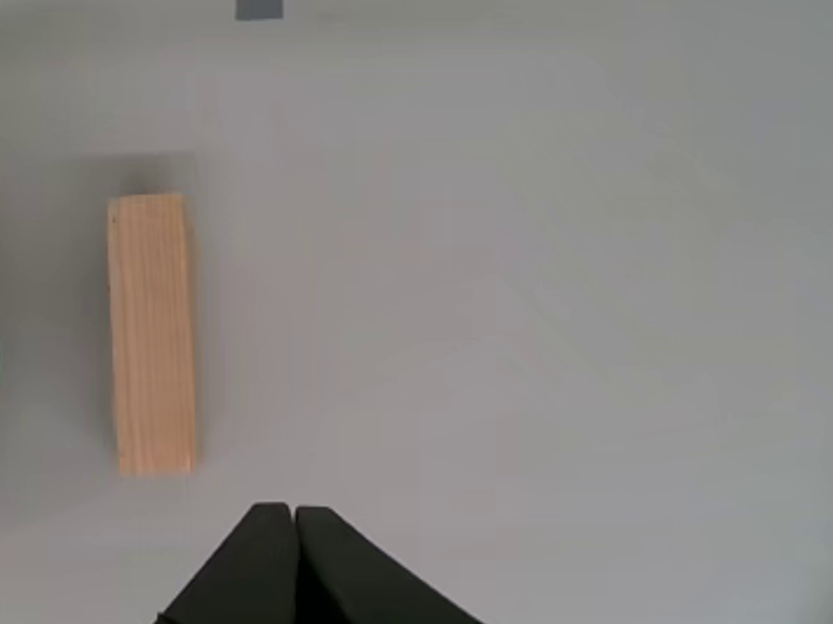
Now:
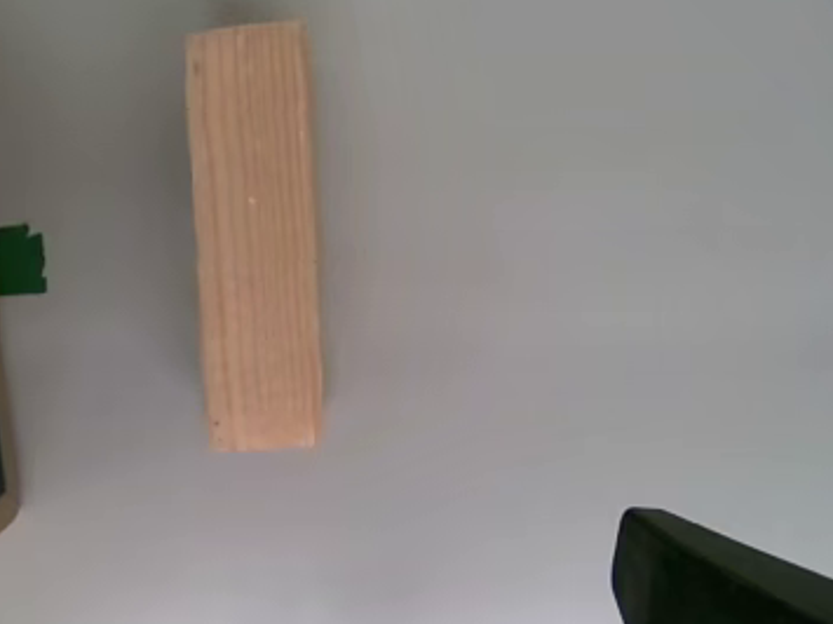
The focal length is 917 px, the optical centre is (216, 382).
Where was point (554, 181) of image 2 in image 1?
[354, 307]
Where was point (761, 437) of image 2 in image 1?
[501, 481]
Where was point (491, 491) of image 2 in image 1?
hidden
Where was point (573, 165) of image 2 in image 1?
[365, 297]
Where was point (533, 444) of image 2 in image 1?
[348, 489]
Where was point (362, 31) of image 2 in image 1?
[225, 207]
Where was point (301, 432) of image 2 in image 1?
[181, 462]
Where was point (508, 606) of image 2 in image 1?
hidden
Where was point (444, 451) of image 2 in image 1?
[286, 496]
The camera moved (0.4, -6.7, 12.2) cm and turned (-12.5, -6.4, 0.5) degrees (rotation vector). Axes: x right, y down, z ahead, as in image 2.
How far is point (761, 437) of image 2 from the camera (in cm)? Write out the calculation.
Same point in image 1: (501, 481)
Lens distortion: small
Corrected for the turn = (501, 481) rotated by (12.5, 6.4, -0.5) degrees = (618, 277)
Parallax in y = 277 − 437 = -160 px
Pixels from centre = 277 − 382 = -105 px
Depth = (focal length × move down − pixels from centre × move ahead) / parallax = (917 × (-6.7) − (-105) × 12.2) / (-160) = (-6143.9 − (-1281)) / (-160) = -4862.9 / (-160) = 30.4 cm
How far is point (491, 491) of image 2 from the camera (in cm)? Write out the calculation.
Same point in image 1: hidden, so can't triangulate
Depth by eye ≈ 32.6 cm
